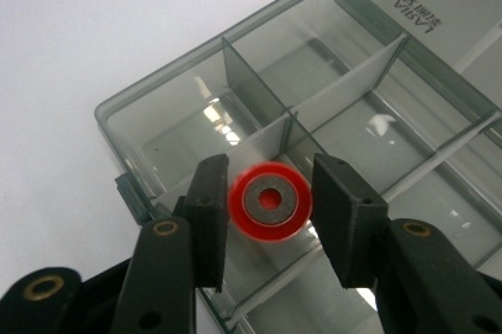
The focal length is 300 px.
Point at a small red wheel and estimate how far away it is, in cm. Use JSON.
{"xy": [269, 198], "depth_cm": 9.0}
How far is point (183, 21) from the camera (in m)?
0.19
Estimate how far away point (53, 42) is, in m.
0.19
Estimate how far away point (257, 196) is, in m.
0.09
